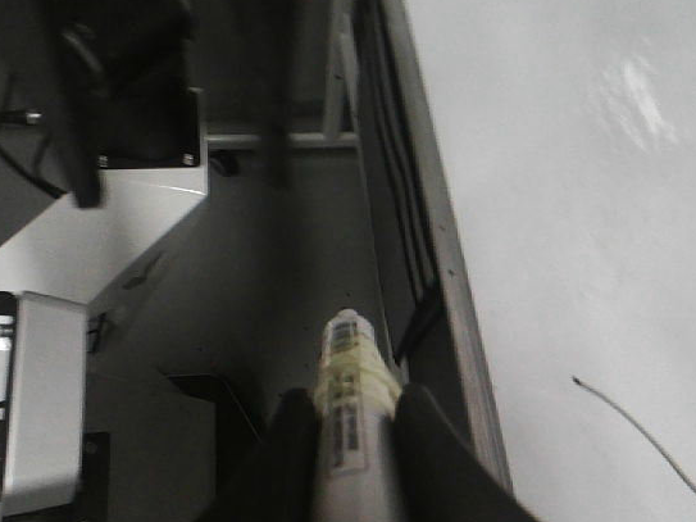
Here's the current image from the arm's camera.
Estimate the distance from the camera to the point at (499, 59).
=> 45 cm
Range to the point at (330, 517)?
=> 8 cm
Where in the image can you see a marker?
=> (348, 344)
